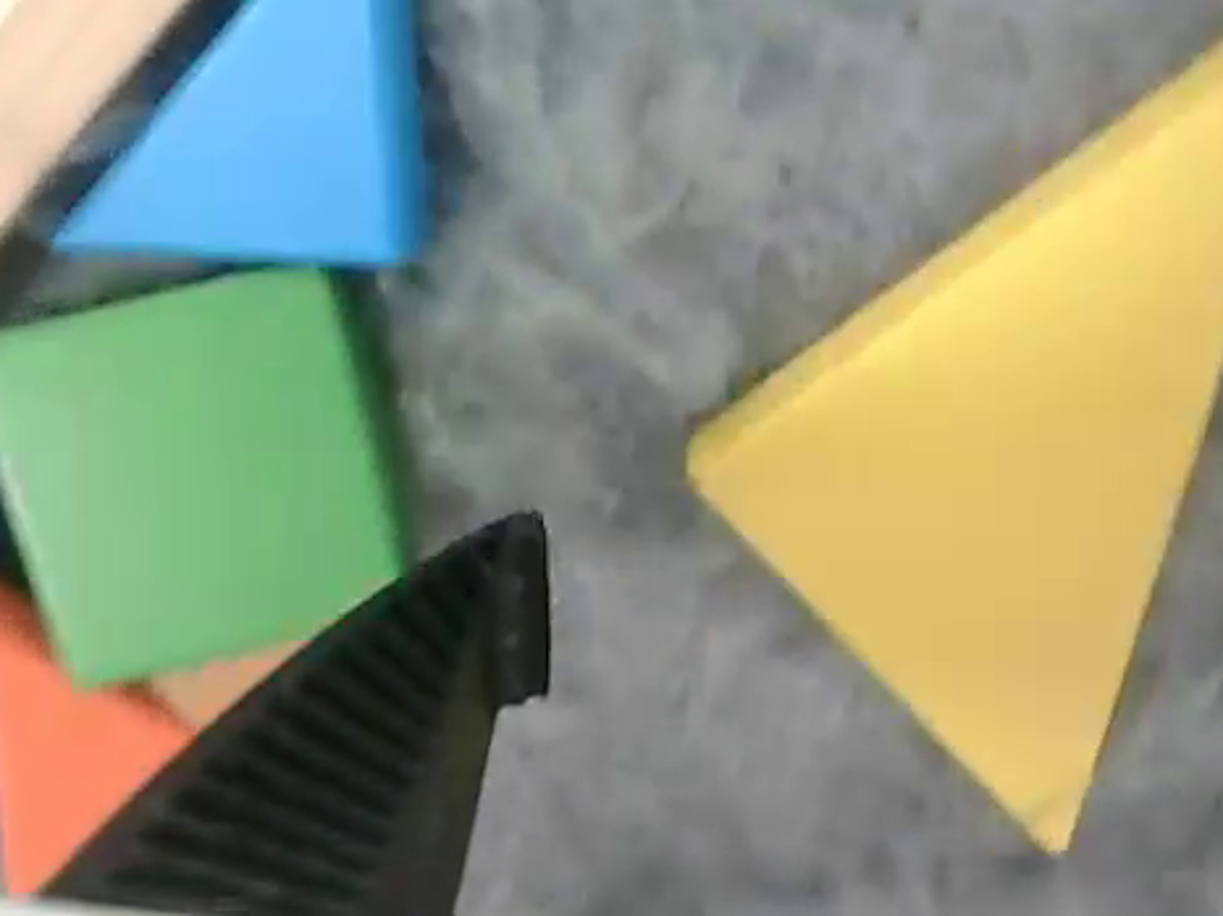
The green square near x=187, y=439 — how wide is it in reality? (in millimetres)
37
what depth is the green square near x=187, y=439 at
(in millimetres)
113
